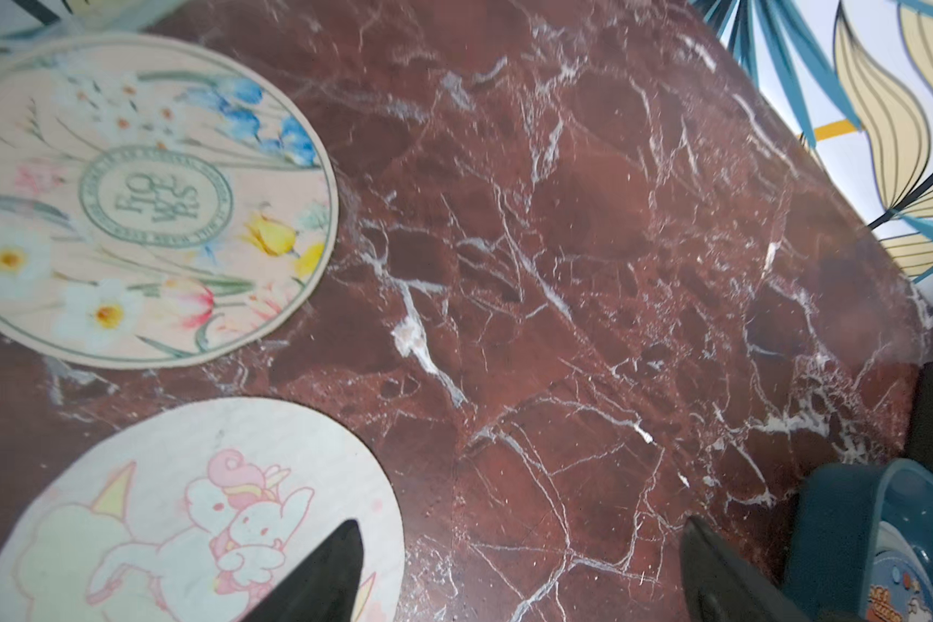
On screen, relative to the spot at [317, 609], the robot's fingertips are higher.
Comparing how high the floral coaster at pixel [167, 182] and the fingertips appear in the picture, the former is higher.
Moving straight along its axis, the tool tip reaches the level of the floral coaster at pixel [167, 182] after 6.1 inches.
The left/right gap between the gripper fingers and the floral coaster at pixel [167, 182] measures 7.8 inches left.
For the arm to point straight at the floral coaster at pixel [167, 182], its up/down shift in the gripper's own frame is 2.4 inches up.
